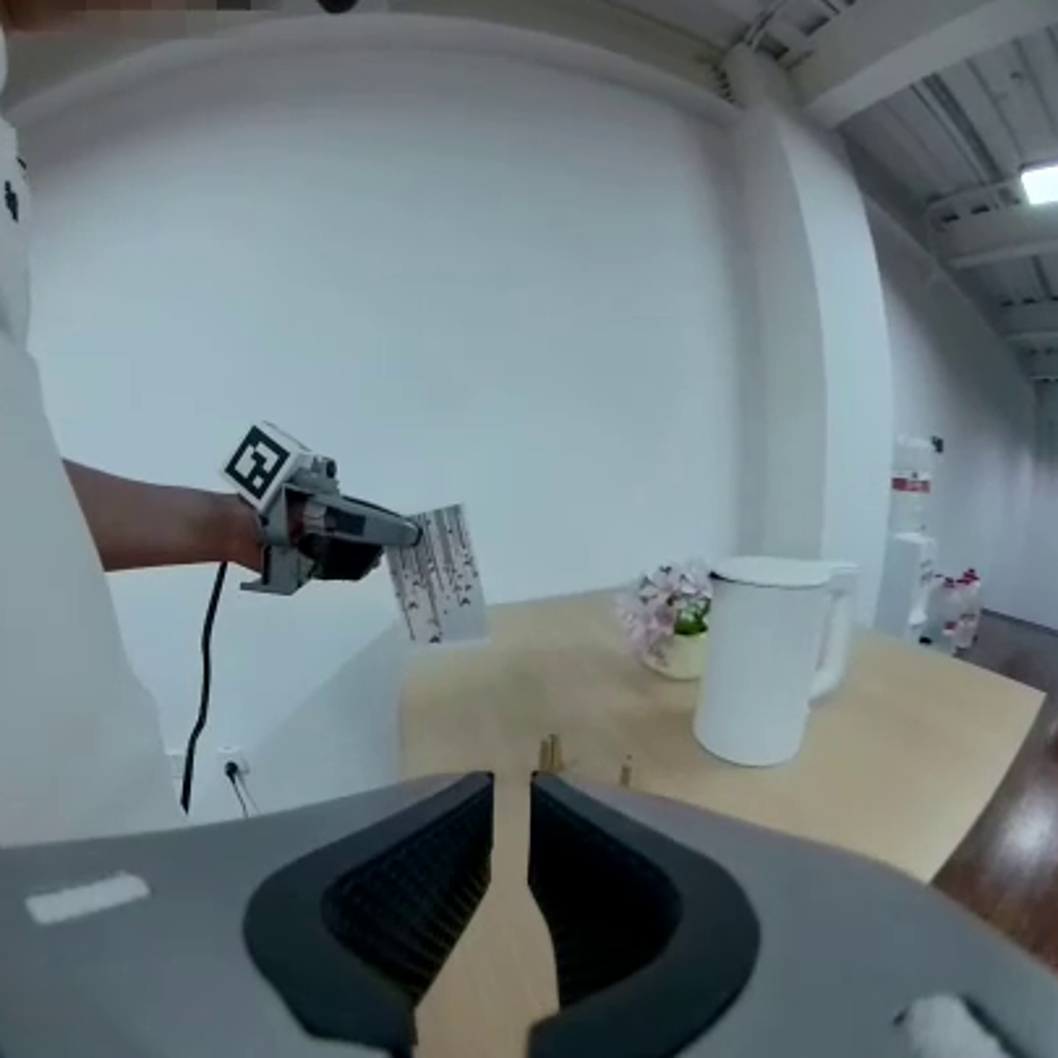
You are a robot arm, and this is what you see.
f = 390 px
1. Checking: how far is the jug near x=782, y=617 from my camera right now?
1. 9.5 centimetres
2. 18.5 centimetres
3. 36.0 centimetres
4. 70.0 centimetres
3
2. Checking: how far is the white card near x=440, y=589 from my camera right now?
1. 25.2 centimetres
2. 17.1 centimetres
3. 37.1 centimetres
3
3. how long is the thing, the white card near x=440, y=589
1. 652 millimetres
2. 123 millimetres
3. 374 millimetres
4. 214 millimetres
2
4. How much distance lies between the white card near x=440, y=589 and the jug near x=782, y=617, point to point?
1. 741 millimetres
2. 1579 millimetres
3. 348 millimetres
3
